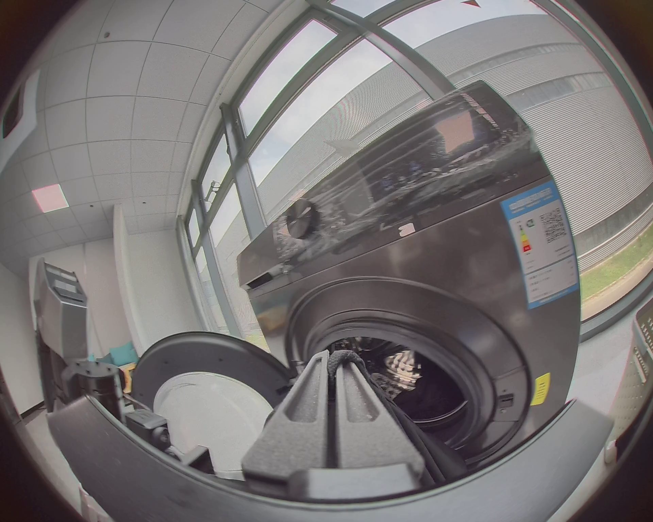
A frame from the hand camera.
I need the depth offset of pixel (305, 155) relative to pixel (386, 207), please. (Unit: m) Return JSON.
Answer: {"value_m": 0.921}
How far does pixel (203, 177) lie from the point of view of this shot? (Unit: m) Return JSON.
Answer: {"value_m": 2.304}
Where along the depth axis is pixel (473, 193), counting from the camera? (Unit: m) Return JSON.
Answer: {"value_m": 0.128}
